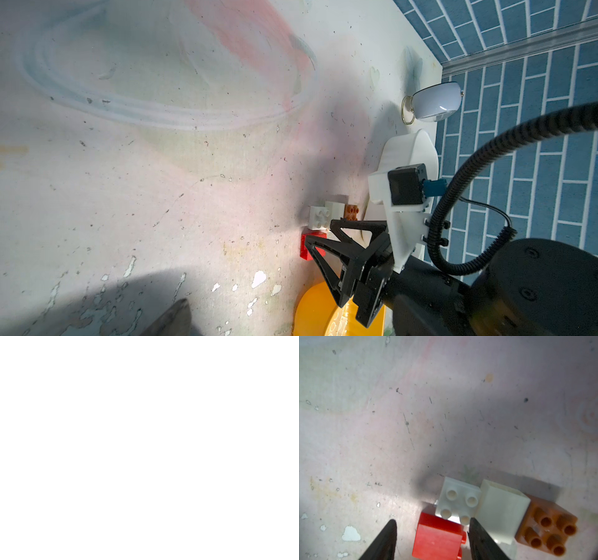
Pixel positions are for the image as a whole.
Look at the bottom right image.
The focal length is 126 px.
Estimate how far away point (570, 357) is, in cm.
9.0
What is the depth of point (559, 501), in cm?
10.6
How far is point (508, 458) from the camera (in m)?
0.105
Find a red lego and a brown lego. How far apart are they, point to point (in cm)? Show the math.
Red lego: at (438, 536), depth ≈ 10.6 cm
Brown lego: at (547, 524), depth ≈ 8.9 cm
Offset in the image plane ≈ 7.8 cm
Depth offset = 10.6 - 8.9 = 1.7 cm
Total distance = √(offset in the image plane² + depth offset²) = √(7.8² + 1.7²) = 8.0 cm
